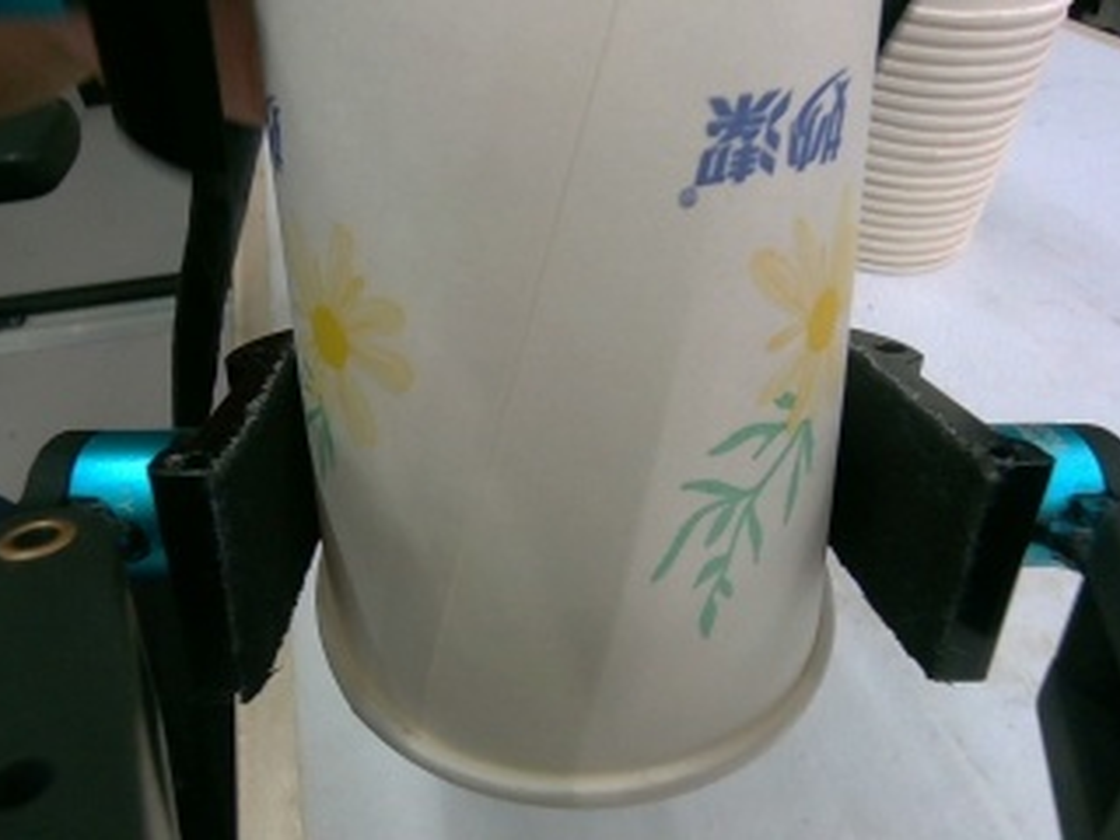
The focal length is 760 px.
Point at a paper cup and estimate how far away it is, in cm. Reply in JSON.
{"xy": [568, 180], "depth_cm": 6.5}
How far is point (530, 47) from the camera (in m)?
0.062
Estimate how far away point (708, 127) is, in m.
0.065
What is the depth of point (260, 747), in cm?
17.4
